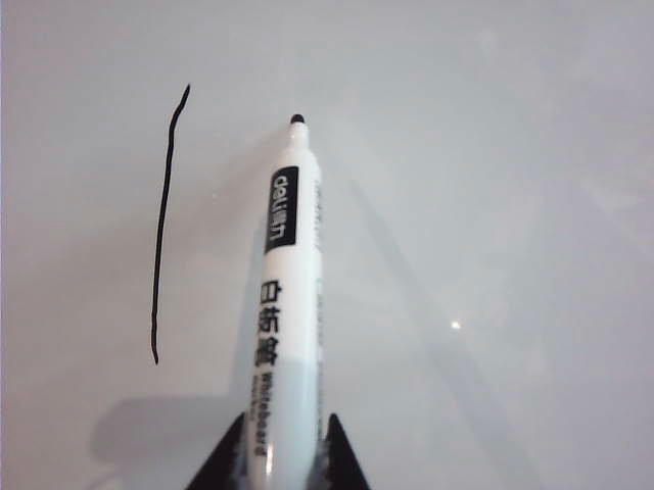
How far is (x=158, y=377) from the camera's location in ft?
0.762

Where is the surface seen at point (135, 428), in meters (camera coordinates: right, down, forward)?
(-0.102, 0.096, 0.243)

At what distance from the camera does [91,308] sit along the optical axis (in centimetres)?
23.5

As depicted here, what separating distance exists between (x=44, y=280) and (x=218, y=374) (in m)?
0.103

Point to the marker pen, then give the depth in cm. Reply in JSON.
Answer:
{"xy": [285, 305], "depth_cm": 10.4}

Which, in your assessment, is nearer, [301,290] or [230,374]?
[301,290]

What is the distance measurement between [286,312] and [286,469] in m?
0.032

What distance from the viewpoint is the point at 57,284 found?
0.238 meters

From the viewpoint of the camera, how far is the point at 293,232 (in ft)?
0.380

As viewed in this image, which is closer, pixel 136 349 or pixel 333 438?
pixel 333 438

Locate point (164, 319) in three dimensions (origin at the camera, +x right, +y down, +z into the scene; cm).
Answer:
(-8.3, 3.7, 22.9)

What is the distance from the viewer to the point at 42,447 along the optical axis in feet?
0.871

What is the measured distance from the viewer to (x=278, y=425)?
0.295ft

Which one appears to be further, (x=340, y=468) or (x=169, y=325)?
(x=169, y=325)

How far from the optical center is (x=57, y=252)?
236mm

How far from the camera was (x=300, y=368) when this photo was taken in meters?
0.098

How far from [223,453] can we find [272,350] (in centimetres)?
2.3
